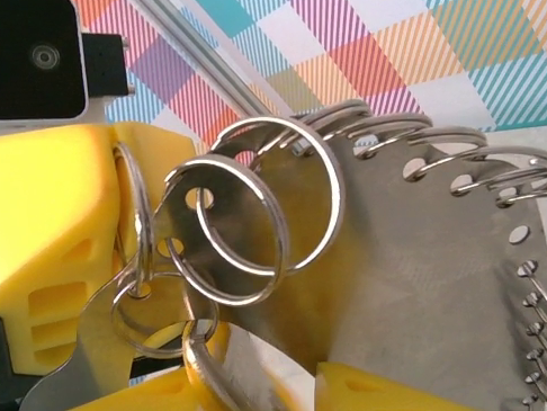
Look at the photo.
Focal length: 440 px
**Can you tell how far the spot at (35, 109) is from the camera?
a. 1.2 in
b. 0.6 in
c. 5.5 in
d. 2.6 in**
c

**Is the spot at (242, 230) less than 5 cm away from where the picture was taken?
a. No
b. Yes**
a

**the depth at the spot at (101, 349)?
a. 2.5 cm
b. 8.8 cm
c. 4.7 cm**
b

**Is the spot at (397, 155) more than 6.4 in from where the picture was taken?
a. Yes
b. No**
b

